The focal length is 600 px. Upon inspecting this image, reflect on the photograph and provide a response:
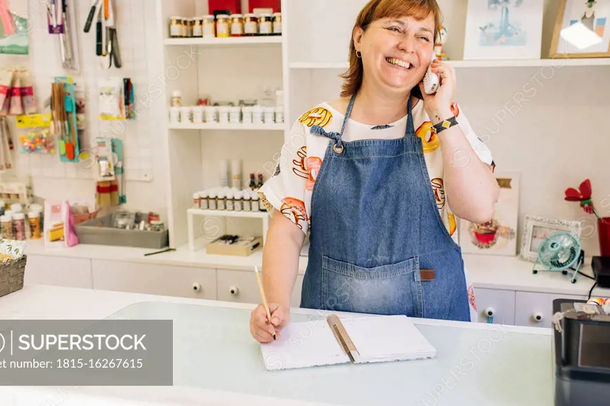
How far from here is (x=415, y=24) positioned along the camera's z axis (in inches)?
63.6

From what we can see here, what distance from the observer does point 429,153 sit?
167 cm

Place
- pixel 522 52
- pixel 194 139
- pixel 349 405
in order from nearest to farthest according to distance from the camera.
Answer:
pixel 349 405
pixel 522 52
pixel 194 139

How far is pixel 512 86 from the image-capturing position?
9.22 feet

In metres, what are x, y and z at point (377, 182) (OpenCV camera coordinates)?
(0.20, -0.06, 1.67)

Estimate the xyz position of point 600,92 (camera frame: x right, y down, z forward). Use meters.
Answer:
(1.35, -0.51, 2.70)

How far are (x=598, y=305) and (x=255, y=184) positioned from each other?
84.6 inches

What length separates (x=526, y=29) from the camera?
2.58 metres

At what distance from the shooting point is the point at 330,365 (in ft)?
4.00

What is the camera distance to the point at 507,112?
2.84 meters

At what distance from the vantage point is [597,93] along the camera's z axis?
8.86 ft

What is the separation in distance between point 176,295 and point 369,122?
163 centimetres

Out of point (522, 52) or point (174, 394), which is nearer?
point (174, 394)

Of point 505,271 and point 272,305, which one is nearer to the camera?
point 272,305

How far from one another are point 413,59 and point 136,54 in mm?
2090

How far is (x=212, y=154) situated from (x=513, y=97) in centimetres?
158

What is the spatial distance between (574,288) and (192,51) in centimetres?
215

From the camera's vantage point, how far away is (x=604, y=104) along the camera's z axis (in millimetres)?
2697

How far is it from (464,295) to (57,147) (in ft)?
8.61

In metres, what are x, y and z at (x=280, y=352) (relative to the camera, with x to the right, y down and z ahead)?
(-0.05, 0.31, 1.27)

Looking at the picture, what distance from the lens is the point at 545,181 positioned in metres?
2.83

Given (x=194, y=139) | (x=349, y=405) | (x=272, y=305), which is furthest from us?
(x=194, y=139)

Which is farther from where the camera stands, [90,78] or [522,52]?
[90,78]
